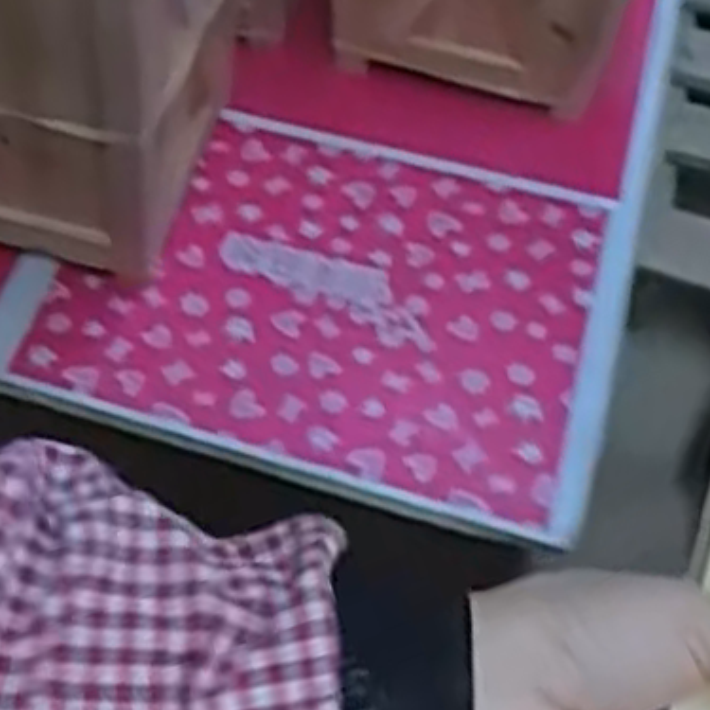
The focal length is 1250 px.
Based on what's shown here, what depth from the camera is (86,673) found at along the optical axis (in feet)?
1.151

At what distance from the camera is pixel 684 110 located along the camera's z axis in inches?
59.75

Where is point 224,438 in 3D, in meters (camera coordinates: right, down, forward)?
(-0.086, 0.054, 0.821)

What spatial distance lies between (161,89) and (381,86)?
12.33 inches

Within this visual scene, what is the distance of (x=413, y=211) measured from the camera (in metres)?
0.934

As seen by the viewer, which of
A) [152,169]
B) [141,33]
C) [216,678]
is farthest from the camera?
[152,169]

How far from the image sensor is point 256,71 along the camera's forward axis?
97.9 cm

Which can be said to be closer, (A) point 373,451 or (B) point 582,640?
(B) point 582,640

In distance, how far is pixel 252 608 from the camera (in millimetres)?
371

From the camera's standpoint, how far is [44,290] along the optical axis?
2.862 ft

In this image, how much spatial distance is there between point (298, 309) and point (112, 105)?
232mm

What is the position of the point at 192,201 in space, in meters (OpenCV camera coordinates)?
(-0.122, -0.115, 0.925)

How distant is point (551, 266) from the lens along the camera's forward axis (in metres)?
0.917

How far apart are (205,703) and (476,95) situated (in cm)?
73.2

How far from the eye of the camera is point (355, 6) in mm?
968

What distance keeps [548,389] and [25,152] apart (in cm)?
38.2

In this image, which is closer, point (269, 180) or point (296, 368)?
point (296, 368)

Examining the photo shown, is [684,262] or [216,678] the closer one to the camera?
[216,678]

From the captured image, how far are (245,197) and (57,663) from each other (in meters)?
0.626

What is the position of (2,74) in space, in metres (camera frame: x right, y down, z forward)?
(-0.209, -0.166, 0.713)

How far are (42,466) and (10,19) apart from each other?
383mm

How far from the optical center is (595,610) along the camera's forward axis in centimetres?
39.1

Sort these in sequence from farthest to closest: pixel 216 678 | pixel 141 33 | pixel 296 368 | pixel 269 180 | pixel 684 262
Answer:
pixel 684 262 > pixel 269 180 > pixel 296 368 > pixel 141 33 > pixel 216 678
